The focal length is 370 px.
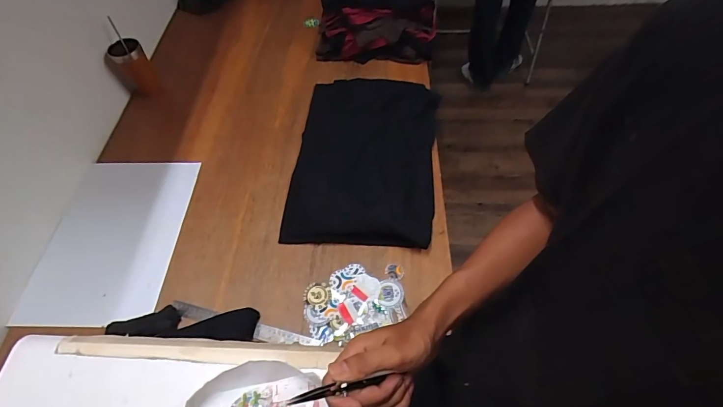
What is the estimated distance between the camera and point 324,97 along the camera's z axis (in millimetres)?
1049

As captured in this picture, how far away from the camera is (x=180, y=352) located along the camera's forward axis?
547 mm

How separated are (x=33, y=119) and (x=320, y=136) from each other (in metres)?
0.688

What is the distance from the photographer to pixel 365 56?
1.155 metres

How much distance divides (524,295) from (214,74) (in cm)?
113.2

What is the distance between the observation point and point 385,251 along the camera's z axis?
821mm

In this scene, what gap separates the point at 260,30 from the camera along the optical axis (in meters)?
1.197

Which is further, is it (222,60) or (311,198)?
(222,60)

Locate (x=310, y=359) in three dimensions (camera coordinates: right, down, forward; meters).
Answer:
(-0.075, 0.229, 0.543)

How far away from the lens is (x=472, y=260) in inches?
17.67

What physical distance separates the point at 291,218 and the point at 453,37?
6.740 ft

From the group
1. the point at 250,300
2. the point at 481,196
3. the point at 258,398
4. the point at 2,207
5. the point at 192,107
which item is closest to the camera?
the point at 258,398

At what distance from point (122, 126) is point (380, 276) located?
82.4cm

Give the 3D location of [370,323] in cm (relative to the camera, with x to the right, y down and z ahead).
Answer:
(1.7, 23.6, 72.7)

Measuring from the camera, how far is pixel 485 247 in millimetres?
456

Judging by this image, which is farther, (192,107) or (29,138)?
(192,107)

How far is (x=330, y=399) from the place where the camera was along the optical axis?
34.1cm

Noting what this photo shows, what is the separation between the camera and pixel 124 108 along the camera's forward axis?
41.54 inches

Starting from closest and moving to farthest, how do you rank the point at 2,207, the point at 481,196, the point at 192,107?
the point at 2,207
the point at 192,107
the point at 481,196

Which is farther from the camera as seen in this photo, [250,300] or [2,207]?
[2,207]

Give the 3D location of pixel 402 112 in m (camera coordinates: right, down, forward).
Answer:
(0.114, -0.255, 1.039)

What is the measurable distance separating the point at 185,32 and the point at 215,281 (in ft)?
2.742

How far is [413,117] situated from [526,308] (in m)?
0.753
